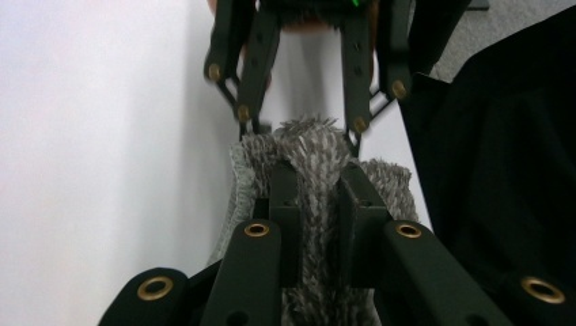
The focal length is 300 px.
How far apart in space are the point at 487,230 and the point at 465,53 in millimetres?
1058

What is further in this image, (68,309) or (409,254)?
(68,309)

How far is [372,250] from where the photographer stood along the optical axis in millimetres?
78

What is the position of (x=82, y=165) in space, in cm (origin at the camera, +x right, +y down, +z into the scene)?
(-13.6, 0.1, 19.3)

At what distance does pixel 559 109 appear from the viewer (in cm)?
26.6

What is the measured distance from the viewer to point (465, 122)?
31.2 cm

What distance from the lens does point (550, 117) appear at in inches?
10.37

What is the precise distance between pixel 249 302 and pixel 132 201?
165mm

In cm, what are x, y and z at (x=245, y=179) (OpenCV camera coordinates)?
(-1.6, 0.6, 10.9)

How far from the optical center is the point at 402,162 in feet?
0.669

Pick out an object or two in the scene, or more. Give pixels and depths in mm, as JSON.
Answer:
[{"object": "cloth", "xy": [313, 144], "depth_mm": 96}]

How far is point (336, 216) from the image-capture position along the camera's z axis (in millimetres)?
92

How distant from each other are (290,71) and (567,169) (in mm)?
236

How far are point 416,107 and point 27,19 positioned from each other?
0.381 meters

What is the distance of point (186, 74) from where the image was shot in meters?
0.221

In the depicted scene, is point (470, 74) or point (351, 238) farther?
point (470, 74)

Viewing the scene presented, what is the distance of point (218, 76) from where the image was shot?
0.137 m

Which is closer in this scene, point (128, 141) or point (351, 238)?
point (351, 238)
